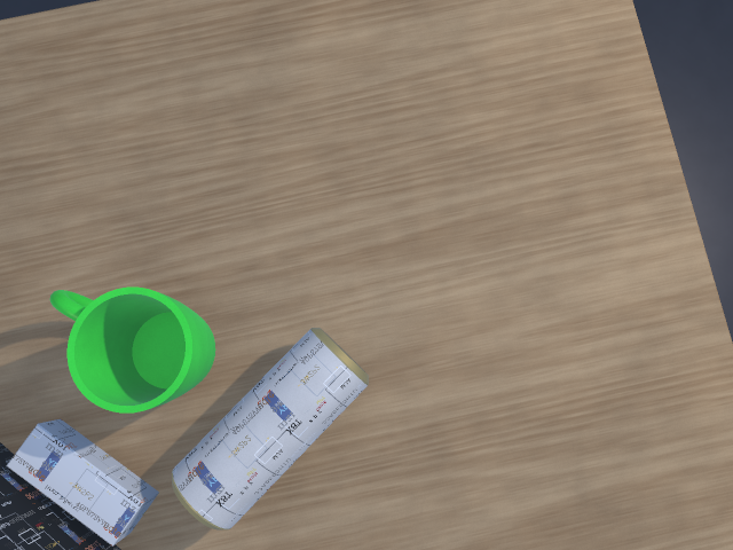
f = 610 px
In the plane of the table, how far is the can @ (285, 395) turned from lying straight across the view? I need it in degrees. around 46°
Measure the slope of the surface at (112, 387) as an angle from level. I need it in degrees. around 87°
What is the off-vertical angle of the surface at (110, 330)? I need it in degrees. around 4°
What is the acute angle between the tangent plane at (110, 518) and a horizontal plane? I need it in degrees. around 0°
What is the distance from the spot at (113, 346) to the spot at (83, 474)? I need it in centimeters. around 8 cm
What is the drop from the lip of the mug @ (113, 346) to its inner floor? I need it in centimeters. around 7 cm
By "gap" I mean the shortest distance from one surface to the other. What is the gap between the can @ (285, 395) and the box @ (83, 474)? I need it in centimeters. around 2 cm
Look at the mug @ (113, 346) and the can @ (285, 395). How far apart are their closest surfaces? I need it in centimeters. around 3 cm
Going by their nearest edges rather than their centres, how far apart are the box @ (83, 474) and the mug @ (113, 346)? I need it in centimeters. around 5 cm
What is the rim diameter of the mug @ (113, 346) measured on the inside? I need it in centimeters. around 6 cm
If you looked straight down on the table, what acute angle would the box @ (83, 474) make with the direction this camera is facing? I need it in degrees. around 56°
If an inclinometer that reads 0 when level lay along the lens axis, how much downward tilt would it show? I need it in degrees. around 83°
